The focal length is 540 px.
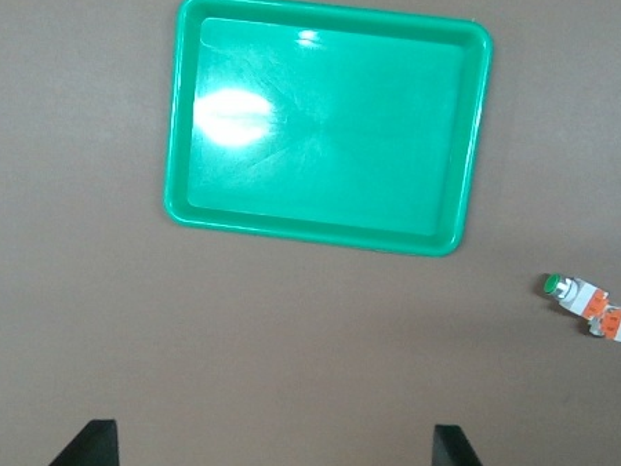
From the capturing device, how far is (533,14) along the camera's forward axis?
58.8 cm

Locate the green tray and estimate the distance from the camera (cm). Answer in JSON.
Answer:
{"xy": [324, 124], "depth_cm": 61.1}

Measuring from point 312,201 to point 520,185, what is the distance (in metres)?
0.239

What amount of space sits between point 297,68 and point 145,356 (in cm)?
38.9

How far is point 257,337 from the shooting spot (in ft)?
2.116

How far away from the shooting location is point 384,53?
0.598m

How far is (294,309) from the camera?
0.639 meters

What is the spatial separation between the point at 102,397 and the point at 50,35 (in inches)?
17.16

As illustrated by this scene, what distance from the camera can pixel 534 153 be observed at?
60.7 cm

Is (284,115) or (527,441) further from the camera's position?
(527,441)

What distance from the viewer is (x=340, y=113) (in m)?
0.608

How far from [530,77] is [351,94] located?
199 millimetres

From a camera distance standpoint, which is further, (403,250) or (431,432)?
(431,432)

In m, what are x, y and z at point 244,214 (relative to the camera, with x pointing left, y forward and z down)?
(0.076, 0.624, -0.021)

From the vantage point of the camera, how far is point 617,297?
625 millimetres

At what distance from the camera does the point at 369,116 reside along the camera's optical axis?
60.8 cm

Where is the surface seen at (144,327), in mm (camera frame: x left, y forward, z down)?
(203, 648, 116)
